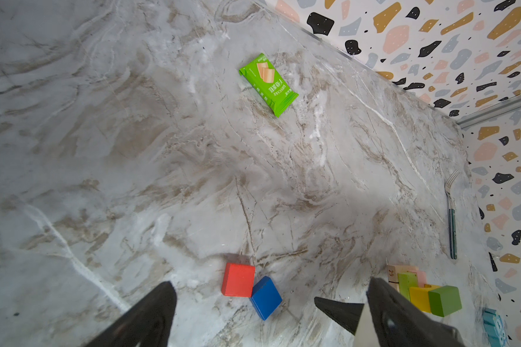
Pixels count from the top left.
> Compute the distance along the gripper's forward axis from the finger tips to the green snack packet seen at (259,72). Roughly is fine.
About 26 cm
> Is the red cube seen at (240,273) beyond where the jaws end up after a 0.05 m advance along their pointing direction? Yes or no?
Yes
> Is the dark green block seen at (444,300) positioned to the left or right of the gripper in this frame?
Right
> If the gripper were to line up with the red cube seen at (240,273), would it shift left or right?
Left
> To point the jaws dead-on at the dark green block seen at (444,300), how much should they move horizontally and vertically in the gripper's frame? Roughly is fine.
25 cm to the right, 19 cm down
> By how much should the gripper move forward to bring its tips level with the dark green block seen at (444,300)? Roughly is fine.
About 12 cm
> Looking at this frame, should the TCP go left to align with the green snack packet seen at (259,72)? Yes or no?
Yes
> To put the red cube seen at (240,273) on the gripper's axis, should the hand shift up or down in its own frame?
Down
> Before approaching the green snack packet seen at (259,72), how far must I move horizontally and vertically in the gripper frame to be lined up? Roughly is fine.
2 cm to the left, 9 cm up
